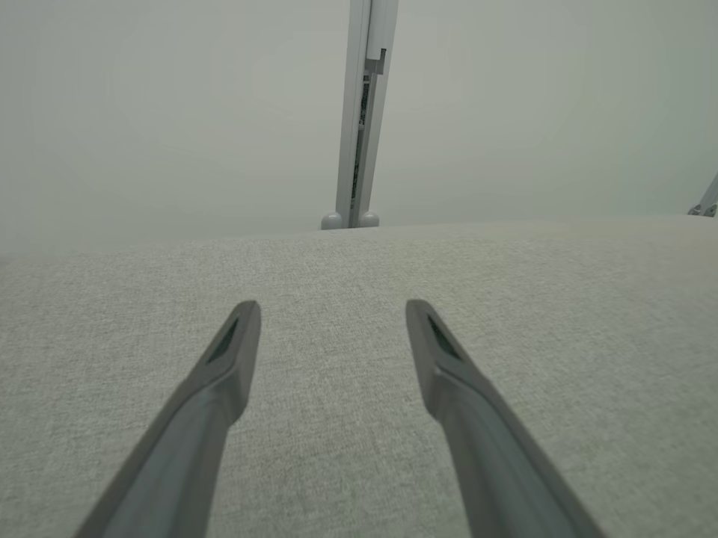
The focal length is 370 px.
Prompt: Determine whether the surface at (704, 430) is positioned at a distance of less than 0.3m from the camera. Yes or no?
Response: Yes

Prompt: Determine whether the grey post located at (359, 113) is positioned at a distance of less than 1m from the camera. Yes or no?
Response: Yes

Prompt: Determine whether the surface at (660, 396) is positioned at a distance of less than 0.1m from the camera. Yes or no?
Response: No

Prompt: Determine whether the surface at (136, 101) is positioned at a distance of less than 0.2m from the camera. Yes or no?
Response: No

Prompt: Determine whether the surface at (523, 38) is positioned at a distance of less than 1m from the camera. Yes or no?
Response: Yes

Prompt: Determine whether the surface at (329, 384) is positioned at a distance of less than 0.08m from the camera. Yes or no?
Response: No

